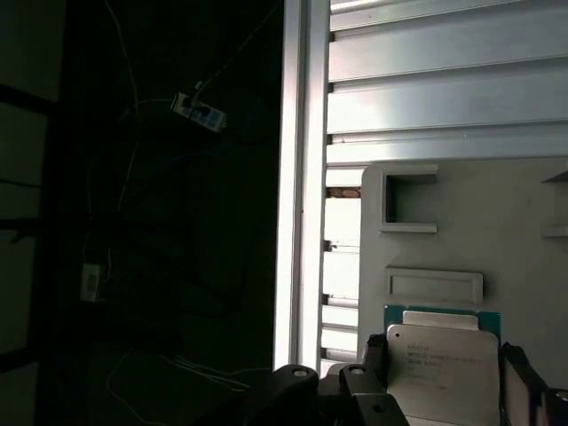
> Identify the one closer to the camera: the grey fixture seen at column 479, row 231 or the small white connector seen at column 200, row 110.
The grey fixture
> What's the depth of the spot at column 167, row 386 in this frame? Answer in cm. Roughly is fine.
Around 128 cm
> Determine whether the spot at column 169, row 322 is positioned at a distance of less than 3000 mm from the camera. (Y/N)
Y
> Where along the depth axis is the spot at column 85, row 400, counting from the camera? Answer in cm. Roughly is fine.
Around 145 cm
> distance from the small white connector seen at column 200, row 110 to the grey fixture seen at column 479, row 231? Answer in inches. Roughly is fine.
Around 47 in
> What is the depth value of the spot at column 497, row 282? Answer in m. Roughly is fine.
Around 0.19 m
